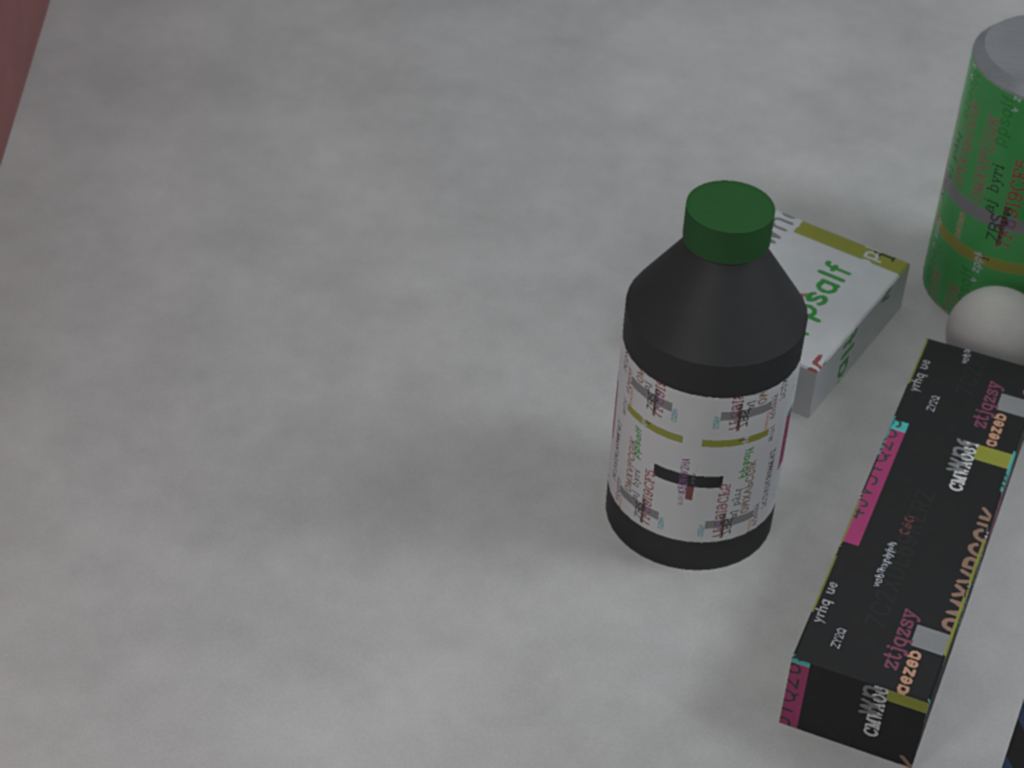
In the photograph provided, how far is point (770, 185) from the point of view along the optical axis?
3.030 ft

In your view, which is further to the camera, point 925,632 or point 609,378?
point 609,378

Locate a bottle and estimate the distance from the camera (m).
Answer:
(706, 387), 0.678 m

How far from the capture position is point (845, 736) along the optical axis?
0.67 metres

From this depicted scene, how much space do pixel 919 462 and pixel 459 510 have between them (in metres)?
0.17

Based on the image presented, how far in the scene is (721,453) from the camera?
69.8 centimetres

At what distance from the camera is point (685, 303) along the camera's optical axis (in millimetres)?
672

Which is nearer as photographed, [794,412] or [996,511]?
[996,511]

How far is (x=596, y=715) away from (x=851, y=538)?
11.0 centimetres

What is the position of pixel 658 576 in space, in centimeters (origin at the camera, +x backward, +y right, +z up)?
(-73.3, 5.4, -7.1)

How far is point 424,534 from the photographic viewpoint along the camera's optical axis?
0.74 m

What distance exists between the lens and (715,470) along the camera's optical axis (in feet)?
2.31

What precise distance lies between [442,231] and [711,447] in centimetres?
23.4

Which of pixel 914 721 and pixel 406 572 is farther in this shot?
pixel 406 572

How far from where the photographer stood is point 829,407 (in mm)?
808

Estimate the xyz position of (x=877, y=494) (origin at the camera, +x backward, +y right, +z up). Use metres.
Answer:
(-0.720, 0.132, -0.040)

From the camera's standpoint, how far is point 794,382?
2.293 ft

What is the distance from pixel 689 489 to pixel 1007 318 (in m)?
0.17
